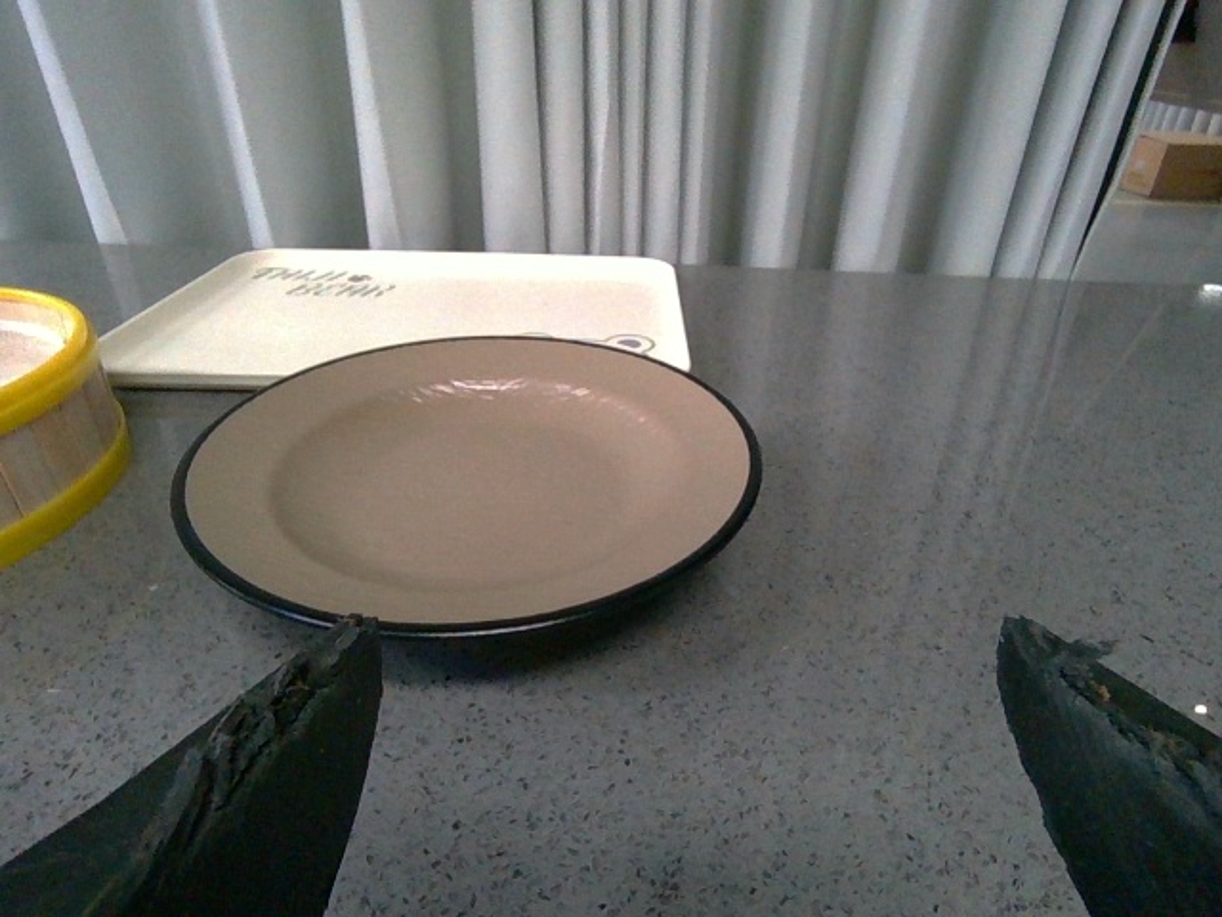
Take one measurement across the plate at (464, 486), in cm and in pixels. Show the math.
Physical size ≈ 21.2 cm
Edge pixels: (172, 497), (758, 477)
Apparent size = √((758 − 172)² + (497 − 477)²) = 586 px
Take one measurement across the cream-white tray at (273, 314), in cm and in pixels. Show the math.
Physical size ≈ 40.1 cm
Edge pixels: (125, 323), (679, 301)
Apparent size = √((679 − 125)² + (323 − 301)²) = 554 px
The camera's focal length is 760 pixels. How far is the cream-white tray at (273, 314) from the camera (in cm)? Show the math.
Distance from the camera = focal length × physical size ÷ apparent size = 760 × 40.1 ÷ 554 = 55.0 cm
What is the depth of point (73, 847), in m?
0.061
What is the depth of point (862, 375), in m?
0.505
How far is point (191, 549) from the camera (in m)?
0.242
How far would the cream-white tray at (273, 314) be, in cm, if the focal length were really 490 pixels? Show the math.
Distance from the camera = focal length × physical size ÷ apparent size = 490 × 40.1 ÷ 554 = 35.5 cm
